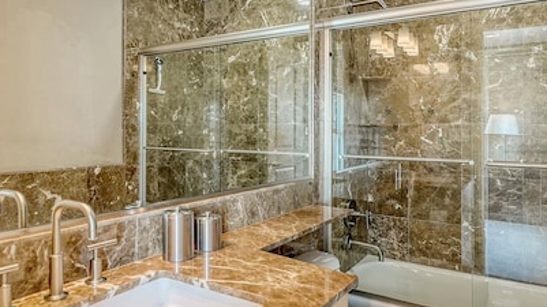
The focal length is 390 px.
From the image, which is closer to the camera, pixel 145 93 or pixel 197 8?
pixel 145 93

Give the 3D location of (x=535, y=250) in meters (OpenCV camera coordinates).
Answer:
(1.59, 0.58, 2.47)

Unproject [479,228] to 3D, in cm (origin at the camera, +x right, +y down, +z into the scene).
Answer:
(131, 47, 257)

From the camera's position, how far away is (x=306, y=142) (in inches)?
82.1

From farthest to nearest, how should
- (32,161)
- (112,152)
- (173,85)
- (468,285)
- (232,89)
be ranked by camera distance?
(468,285) → (232,89) → (173,85) → (112,152) → (32,161)

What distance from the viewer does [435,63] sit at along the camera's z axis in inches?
103

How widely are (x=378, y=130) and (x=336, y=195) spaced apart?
28.4 inches

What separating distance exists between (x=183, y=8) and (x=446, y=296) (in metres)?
2.14

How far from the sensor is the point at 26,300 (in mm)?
816

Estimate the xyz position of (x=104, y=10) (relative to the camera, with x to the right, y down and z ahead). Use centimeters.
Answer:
(-48, -40, 106)

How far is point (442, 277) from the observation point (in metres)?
2.54

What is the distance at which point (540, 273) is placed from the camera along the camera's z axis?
2451 mm

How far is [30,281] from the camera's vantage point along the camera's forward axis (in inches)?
33.0

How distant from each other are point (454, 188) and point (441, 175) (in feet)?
0.38

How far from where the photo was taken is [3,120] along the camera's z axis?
2.72ft

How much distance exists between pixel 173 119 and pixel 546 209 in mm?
2317

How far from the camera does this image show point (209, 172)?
58.4 inches

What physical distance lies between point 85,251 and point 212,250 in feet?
1.20

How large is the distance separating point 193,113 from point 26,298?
794mm

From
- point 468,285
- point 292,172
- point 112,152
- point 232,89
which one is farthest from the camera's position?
point 468,285

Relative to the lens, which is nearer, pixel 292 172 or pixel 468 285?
pixel 292 172

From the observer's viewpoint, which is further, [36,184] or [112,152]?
[112,152]

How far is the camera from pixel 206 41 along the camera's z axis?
1.47 meters
